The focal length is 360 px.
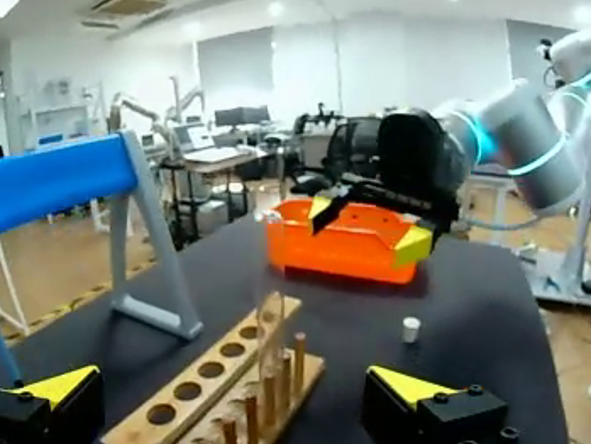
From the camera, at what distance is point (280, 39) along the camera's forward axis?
5.281 m

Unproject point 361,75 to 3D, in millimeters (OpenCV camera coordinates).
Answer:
(1037, -2151, 4976)

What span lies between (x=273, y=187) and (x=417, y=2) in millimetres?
3222

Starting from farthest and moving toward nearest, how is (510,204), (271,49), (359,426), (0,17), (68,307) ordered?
1. (271,49)
2. (510,204)
3. (0,17)
4. (68,307)
5. (359,426)

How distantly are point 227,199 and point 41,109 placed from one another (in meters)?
2.994

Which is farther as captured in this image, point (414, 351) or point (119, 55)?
point (119, 55)

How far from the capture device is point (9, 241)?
305.2 centimetres

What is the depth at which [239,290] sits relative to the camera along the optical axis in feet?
1.861

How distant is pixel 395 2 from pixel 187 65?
392.8 cm

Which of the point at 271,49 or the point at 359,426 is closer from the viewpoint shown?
the point at 359,426

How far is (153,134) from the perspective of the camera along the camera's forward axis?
12.194 ft

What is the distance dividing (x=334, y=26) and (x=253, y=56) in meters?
1.499

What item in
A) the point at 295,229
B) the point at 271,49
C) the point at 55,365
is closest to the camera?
the point at 55,365

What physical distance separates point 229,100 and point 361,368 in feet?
20.285

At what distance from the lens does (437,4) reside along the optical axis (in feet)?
12.684

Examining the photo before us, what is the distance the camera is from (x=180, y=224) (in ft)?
8.389

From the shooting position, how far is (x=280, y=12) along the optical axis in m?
4.535

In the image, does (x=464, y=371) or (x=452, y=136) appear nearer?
(x=464, y=371)

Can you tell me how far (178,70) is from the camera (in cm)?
589.5

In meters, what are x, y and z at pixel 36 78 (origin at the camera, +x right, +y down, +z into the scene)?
(-3.290, -1.984, 3.556)

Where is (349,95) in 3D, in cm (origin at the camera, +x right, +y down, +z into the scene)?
(85.7, -187.5, 513.6)

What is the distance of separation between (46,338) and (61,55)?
509.9 centimetres

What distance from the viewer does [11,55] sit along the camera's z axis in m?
3.159
